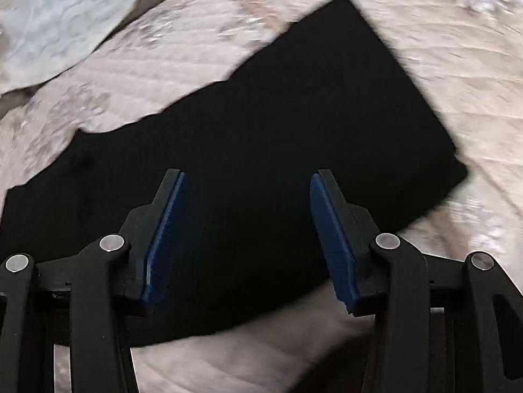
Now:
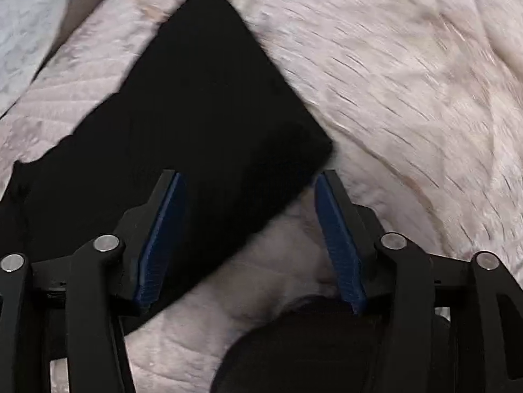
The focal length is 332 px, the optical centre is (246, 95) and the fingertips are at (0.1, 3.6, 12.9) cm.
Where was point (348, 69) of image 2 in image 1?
[473, 106]
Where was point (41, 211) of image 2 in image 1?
[109, 186]
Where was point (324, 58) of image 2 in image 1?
[451, 92]
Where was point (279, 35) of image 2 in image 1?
[409, 62]
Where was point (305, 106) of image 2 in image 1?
[448, 134]
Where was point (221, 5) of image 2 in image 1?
[354, 20]
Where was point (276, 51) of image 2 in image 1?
[413, 76]
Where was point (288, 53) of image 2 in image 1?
[421, 80]
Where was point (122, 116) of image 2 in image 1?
[225, 106]
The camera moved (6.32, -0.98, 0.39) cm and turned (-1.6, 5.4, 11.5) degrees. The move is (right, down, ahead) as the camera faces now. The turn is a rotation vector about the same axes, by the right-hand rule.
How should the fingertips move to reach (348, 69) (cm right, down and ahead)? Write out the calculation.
Same point in image 1: (473, 106)
Lens distortion: too large to triangulate
Estimated depth ≈ 17.3 cm
Right of the camera ≈ 5.5 cm
Down from the camera ≈ -1.4 cm
Offset = (right, down, depth) − fingertips = (5.5, -1.4, 17.3) − (0.1, 3.6, 12.9) = (5.4, -5.0, 4.4) cm
Between the fingers? no
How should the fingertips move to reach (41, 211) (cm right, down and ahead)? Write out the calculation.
Same point in image 1: (109, 186)
Lens distortion: too large to triangulate
Estimated depth ≈ 25.2 cm
Right of the camera ≈ -19.1 cm
Down from the camera ≈ 10.8 cm
Offset = (right, down, depth) − fingertips = (-19.1, 10.8, 25.2) − (0.1, 3.6, 12.9) = (-19.2, 7.2, 12.3) cm
Between the fingers? no
